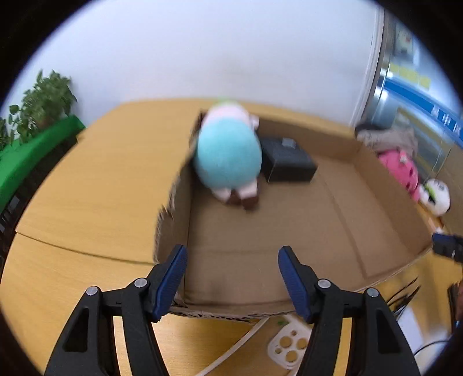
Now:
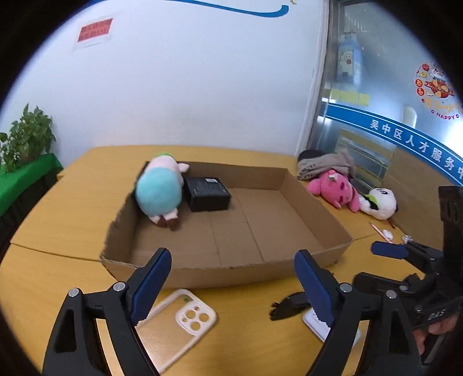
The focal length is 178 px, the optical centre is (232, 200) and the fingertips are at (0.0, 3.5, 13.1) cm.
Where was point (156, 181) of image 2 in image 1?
[232, 138]
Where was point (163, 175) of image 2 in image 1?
[241, 130]
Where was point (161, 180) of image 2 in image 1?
[240, 137]
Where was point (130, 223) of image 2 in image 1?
[185, 203]
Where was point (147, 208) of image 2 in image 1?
[214, 178]
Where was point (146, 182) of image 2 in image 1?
[217, 139]
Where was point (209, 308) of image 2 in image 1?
[308, 330]
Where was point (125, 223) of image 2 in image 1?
[180, 203]
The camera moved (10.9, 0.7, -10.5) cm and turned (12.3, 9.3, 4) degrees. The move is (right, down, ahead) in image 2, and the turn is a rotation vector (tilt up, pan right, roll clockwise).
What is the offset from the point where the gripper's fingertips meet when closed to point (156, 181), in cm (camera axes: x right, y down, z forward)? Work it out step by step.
In image 1: (232, 138)
Lens distortion: too large to triangulate
Estimated depth ~ 32.7 cm
Right of the camera ~ -14.9 cm
Down from the camera ~ -3.7 cm
From the fingertips = (right, down, depth) - fingertips = (-14.9, -3.7, 32.7) - (0.0, 3.5, 13.1) = (-14.9, -7.2, 19.6) cm
Would closing now pinch that exact spot? no
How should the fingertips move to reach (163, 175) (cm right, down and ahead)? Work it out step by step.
In image 1: (241, 130)
Lens distortion: too large to triangulate
Estimated depth ~ 34.4 cm
Right of the camera ~ -14.0 cm
Down from the camera ~ -5.0 cm
From the fingertips = (right, down, depth) - fingertips = (-14.0, -5.0, 34.4) - (0.0, 3.5, 13.1) = (-14.0, -8.5, 21.3) cm
Would closing now pinch that exact spot? no
